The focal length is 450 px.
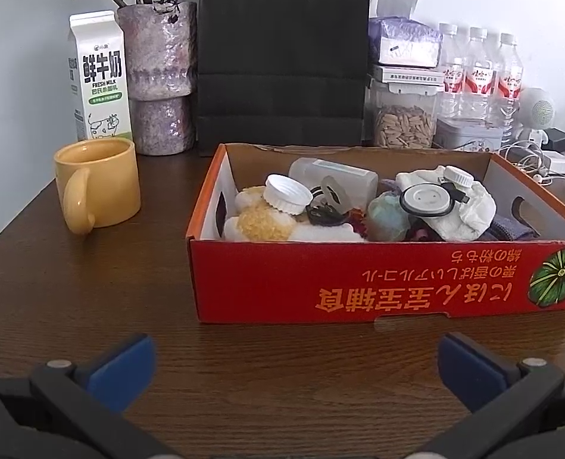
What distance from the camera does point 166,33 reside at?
0.59 meters

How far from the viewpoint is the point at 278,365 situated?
28.5 cm

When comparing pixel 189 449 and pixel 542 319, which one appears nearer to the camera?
pixel 189 449

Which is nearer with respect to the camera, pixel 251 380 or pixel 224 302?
pixel 251 380

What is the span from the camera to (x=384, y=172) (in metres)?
0.50

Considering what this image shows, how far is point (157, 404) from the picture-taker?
251 millimetres

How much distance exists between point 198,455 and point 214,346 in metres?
0.09

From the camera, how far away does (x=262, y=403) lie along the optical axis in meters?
0.26

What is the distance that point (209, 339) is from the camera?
0.31 m

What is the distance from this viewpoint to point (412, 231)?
0.37 metres

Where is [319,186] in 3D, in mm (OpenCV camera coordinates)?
(36, -43, 436)

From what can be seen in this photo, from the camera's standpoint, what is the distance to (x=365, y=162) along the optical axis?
0.49 metres

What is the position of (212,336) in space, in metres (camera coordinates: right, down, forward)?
(-0.051, 0.077, 0.311)

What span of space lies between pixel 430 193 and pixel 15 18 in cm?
77.7

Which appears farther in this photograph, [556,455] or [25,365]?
[25,365]

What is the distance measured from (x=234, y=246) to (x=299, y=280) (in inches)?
2.01

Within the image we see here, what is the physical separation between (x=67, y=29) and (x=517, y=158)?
2.706ft
